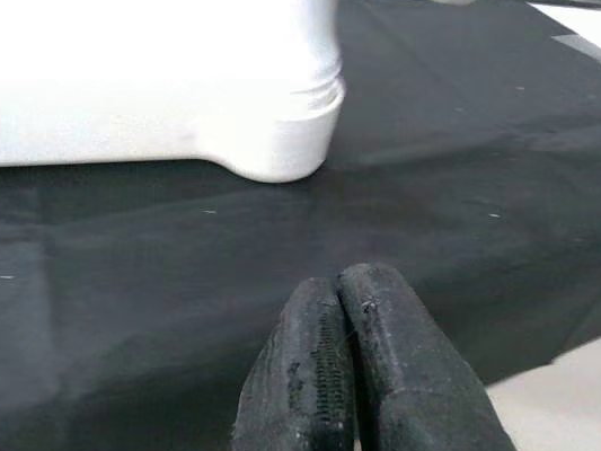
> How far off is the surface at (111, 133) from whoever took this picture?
~0.207 m
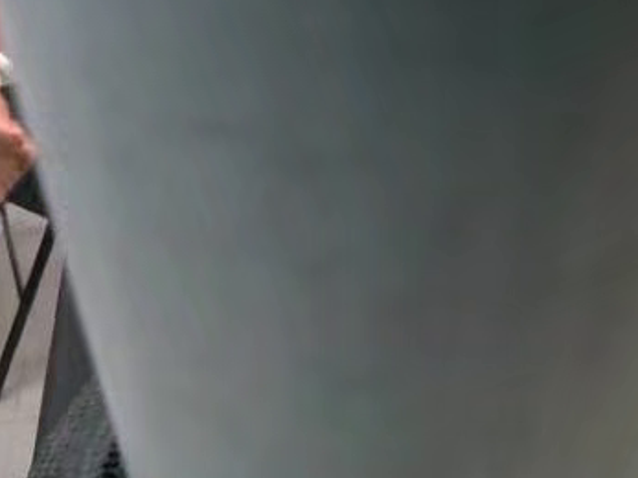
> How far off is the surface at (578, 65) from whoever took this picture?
~0.045 m
